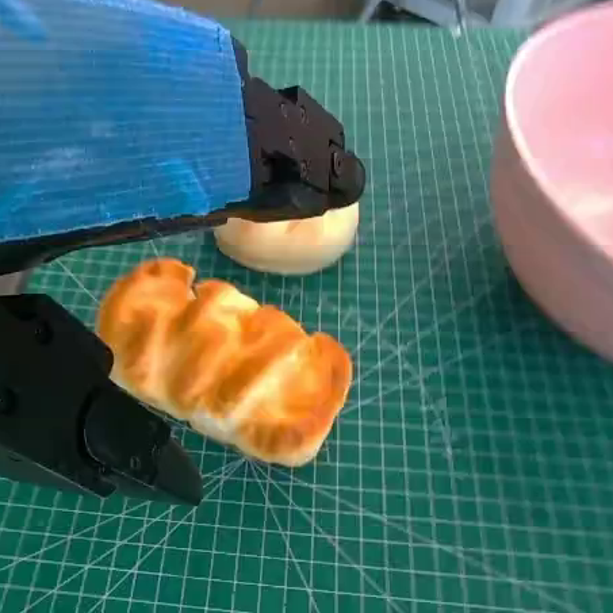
Q1. width of the golden-orange bread @ (222, 361)?
1: 2 cm
2: 5 cm
A1. 2

Q2. Measure the straight-line distance from the round bun @ (306, 246) to the bowl @ (592, 142).
1: 35 cm
2: 70 cm
3: 18 cm
4: 138 cm
A2. 3

Q3. longest dimension the golden-orange bread @ (222, 361)
1: 1 cm
2: 11 cm
3: 2 cm
4: 5 cm
A3. 2

